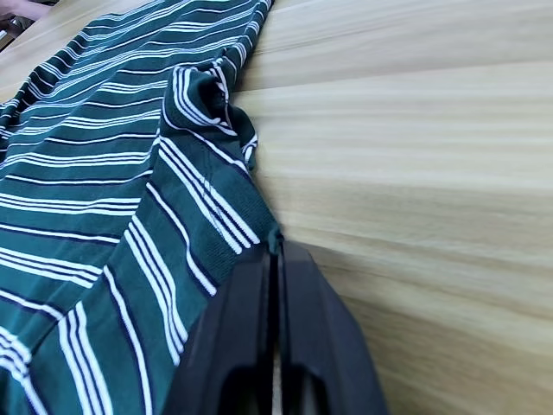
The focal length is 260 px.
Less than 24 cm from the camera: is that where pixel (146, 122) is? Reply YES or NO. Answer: YES
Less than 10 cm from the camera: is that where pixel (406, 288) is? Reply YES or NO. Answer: YES
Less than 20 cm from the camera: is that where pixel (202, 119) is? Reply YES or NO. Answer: YES
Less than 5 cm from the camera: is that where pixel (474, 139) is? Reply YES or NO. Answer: NO
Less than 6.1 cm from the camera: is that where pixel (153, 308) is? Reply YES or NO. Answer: NO
